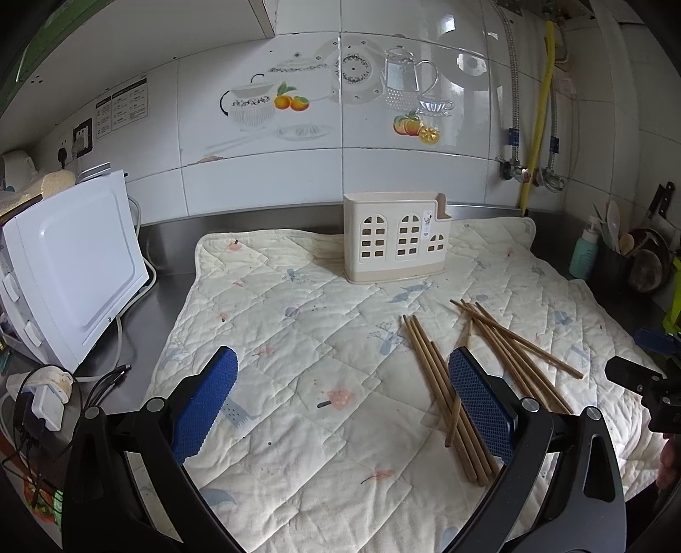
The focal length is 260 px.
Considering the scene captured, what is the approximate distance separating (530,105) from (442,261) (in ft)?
1.582

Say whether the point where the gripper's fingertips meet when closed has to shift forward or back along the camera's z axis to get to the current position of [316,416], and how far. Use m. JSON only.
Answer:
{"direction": "forward", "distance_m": 0.096}

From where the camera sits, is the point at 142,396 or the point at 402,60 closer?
the point at 142,396

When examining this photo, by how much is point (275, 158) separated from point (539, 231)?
2.211ft

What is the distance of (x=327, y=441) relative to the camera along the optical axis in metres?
0.202

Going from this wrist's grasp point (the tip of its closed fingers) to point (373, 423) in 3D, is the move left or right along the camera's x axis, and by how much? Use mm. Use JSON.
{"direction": "right", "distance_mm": 28}

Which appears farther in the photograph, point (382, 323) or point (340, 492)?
point (382, 323)

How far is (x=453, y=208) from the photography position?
51.8 centimetres

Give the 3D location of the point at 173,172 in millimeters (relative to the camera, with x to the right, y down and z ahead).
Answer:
(-352, -214, 428)

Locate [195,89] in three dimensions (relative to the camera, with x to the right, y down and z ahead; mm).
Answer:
(-291, -364, 354)

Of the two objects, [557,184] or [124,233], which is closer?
[124,233]

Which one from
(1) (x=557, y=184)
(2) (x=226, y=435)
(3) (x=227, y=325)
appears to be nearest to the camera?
(2) (x=226, y=435)

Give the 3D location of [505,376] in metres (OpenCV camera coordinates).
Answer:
(0.192, 0.120, 0.253)

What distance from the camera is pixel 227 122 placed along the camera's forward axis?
403 mm

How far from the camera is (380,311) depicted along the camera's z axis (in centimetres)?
37.8

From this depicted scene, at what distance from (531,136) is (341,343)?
652 mm

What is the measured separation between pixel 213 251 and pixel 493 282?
21.77 inches

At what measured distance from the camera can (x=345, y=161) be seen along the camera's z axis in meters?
0.473

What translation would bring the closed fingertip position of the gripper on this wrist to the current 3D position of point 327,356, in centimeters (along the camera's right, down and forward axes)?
(-1.8, 6.1, 16.9)

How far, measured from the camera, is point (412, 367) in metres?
0.281

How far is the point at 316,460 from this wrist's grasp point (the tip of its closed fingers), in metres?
0.138

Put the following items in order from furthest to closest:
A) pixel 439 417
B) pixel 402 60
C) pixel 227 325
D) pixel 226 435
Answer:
pixel 402 60
pixel 227 325
pixel 439 417
pixel 226 435

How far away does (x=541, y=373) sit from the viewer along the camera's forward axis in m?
0.239

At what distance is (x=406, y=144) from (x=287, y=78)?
0.874 feet

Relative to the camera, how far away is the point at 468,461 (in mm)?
170

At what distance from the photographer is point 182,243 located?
0.487 m

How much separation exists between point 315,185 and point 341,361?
341mm
